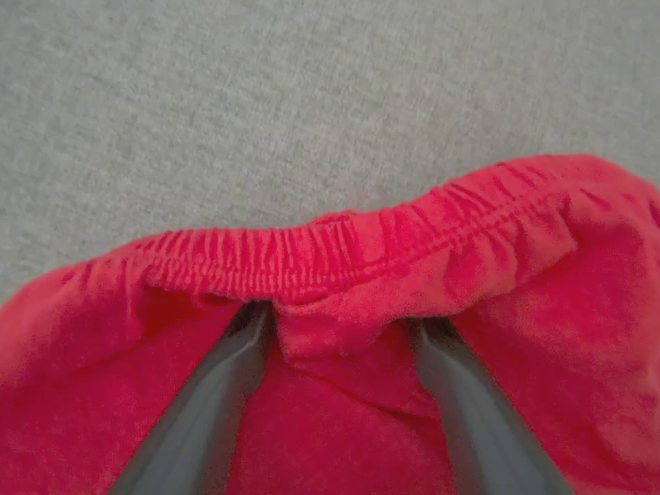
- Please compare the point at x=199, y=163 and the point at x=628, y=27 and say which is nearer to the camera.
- The point at x=199, y=163.
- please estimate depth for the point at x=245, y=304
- 0.095m.
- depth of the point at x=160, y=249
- 0.090m.
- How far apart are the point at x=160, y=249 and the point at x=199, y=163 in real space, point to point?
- 0.030m.
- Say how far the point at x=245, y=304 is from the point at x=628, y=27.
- 0.204m.
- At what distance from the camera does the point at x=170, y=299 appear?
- 0.092m.
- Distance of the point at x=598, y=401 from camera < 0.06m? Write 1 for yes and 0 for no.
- 0
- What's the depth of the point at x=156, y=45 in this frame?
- 0.106m.
